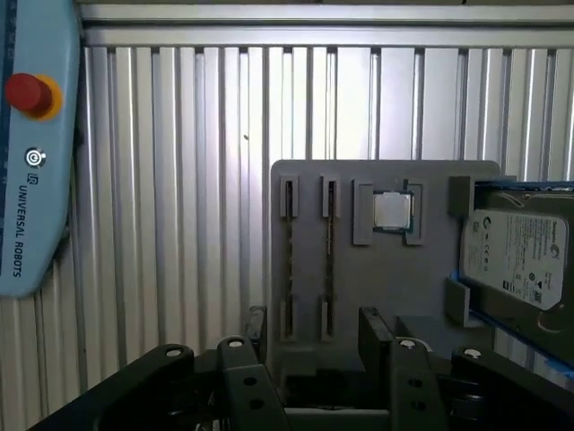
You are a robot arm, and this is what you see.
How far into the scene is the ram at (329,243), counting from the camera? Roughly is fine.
Looks like 0.32 metres.
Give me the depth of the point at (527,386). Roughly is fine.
Somewhere near 0.09 metres.
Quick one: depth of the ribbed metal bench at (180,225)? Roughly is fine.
That's 0.33 metres.
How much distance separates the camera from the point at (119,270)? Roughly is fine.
0.33 metres or so.
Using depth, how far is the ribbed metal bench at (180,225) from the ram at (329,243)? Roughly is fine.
Looks like 0.14 metres.
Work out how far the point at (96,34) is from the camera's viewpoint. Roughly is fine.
That's 0.31 metres.
